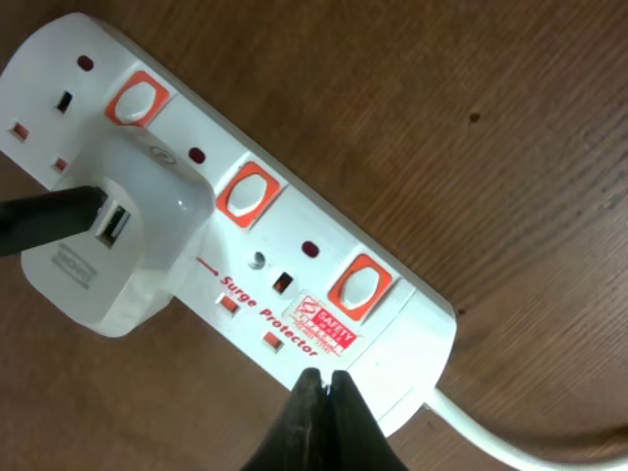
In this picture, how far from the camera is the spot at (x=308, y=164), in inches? The camera is 7.0 inches from the spot at (x=308, y=164).
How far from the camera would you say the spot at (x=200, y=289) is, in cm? The depth is 16.9 centimeters.
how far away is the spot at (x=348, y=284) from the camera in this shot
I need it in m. Depth: 0.157 meters.
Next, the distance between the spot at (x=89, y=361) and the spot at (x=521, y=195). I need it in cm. Best guess: 22.0 centimeters.
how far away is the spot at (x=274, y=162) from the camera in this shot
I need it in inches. It's about 6.6 inches away.
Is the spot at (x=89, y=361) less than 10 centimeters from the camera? no
